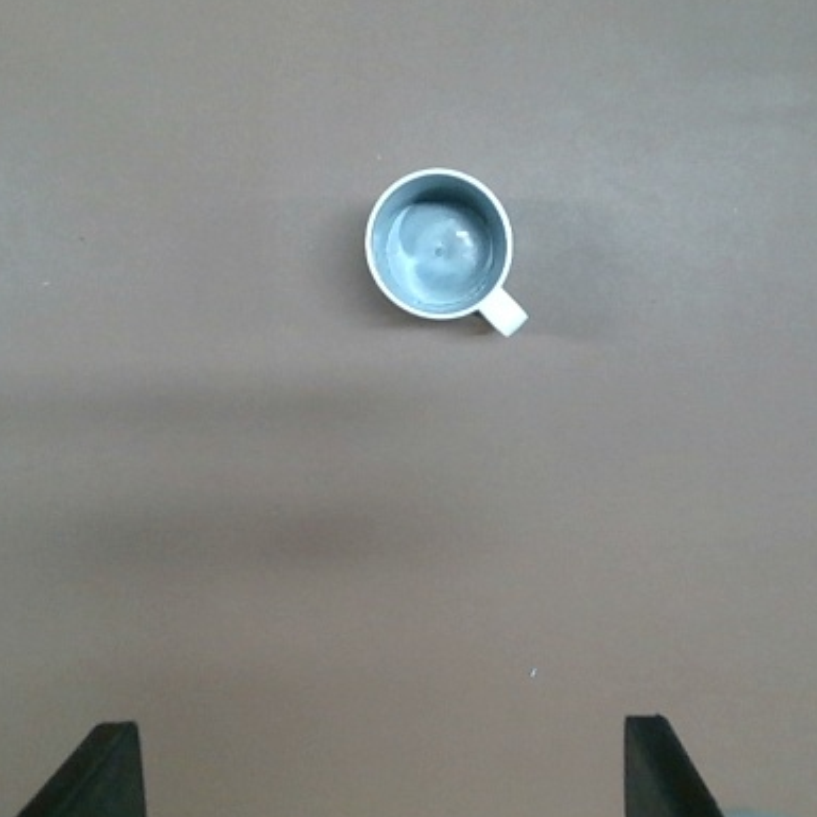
**Question:** Could you work out how far sideways the hand has to go to line up with the cup at <438, 236> in meters?
**Answer:** Right 0.013 m.

**Question:** What distance along the pointing axis separates the jaws from the cup at <438, 236> in meters?
**Answer:** 0.392 m.

